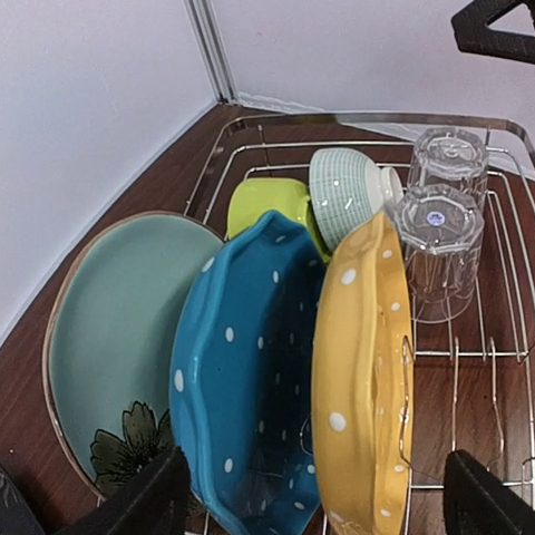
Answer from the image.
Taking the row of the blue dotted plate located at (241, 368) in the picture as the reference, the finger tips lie below it.
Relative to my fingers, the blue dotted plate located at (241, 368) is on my left.
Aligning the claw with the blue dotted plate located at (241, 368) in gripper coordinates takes 3.7 centimetres to the left and 2.8 centimetres down.
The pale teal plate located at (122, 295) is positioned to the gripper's left.
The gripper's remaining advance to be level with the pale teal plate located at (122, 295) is 10.9 centimetres.
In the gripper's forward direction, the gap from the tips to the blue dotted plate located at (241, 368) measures 8.3 centimetres.
